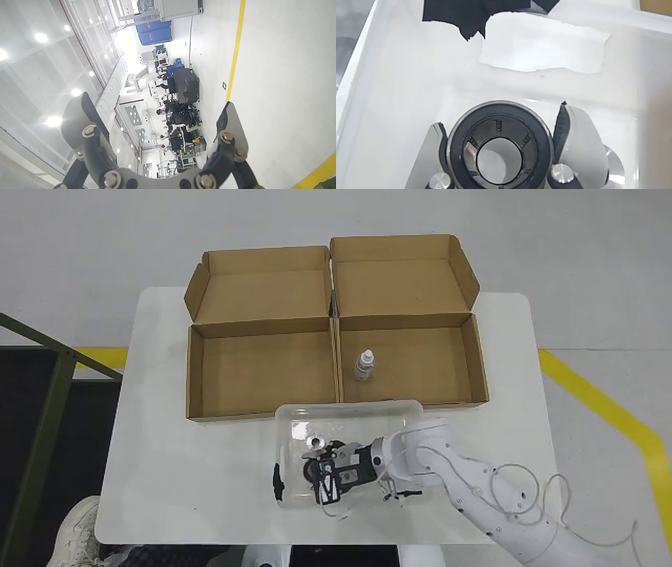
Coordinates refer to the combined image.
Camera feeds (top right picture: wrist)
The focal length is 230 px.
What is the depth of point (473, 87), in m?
0.196
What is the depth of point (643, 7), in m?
0.215
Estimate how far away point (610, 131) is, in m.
0.192
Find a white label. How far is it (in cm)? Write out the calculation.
Position in the image: (541, 45)
Edge pixels: (486, 35), (602, 60)
Span in pixels = sqrt((602 - 486)^2 + (60 - 35)^2) = 119 px
Physical span: about 7.1 cm
Distance = focal length * physical span / span in pixels = 230 * 7.1 / 119 = 13.7 cm
